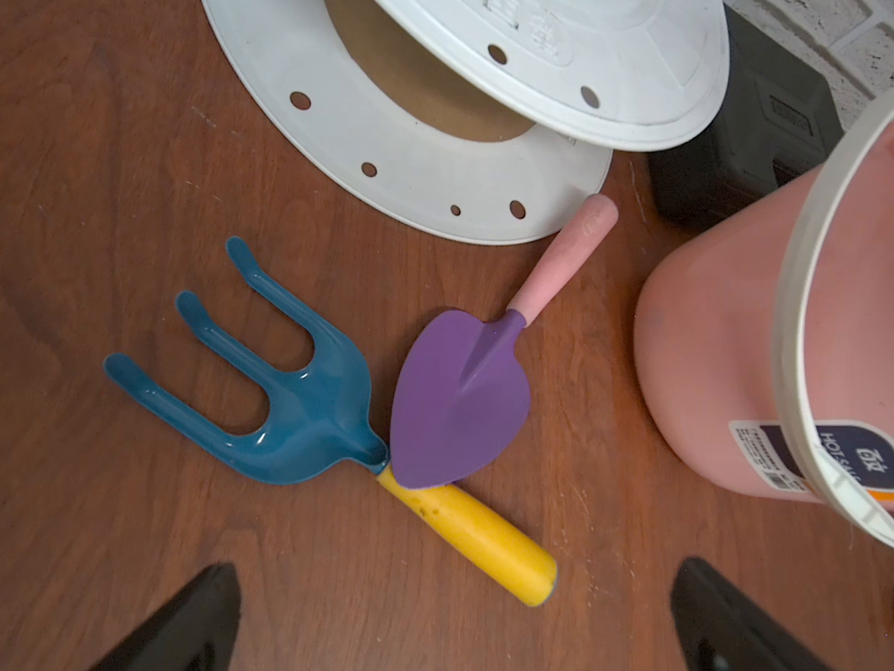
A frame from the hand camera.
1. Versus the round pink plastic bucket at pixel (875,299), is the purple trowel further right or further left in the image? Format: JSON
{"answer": "left"}
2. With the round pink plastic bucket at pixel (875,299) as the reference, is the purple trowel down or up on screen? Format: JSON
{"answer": "down"}
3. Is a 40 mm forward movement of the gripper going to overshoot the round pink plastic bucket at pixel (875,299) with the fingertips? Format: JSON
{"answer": false}
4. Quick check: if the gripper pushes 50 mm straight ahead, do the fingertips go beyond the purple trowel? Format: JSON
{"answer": false}
